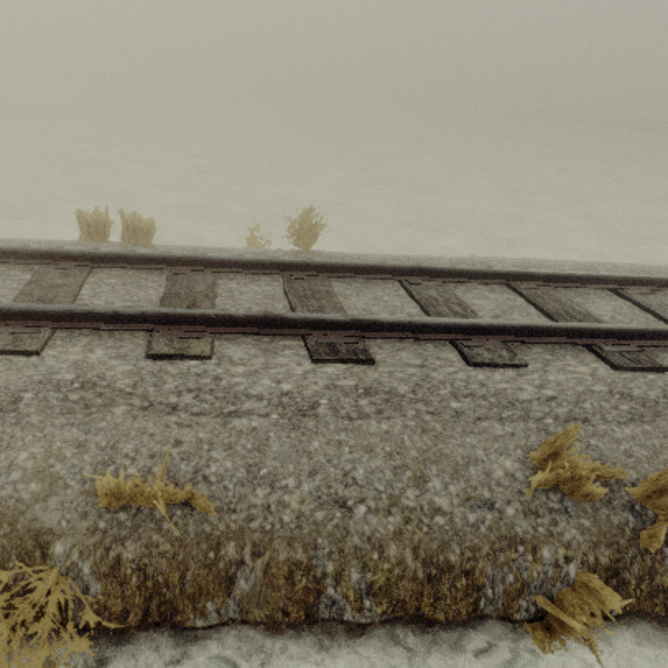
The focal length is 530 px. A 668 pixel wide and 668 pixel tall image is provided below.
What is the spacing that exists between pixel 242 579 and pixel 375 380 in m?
1.91

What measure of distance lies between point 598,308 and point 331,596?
496cm

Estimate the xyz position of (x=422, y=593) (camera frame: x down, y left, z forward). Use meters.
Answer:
(1.58, -0.51, 3.47)

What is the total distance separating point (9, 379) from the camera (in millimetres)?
3772

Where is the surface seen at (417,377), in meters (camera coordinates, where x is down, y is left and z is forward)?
(0.35, -0.68, 4.65)

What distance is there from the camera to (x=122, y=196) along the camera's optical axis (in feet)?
45.5

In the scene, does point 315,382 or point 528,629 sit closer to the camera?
point 528,629

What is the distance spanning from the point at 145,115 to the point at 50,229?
21.7m

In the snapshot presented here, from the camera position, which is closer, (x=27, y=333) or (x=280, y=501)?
(x=280, y=501)

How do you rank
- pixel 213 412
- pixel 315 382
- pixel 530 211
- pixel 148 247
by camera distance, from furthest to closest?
1. pixel 530 211
2. pixel 148 247
3. pixel 315 382
4. pixel 213 412

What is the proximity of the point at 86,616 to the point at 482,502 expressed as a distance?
2.51 m

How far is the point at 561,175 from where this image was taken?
84.5ft

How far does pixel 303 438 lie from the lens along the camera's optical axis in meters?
3.90

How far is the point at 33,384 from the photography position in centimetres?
378

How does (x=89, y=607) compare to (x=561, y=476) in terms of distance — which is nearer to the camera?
(x=89, y=607)

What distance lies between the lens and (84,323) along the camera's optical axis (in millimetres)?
4457

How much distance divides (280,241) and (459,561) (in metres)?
9.32

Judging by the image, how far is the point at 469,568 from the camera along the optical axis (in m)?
3.53

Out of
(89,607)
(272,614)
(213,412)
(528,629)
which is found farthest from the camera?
(213,412)

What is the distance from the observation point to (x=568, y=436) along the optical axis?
148 inches
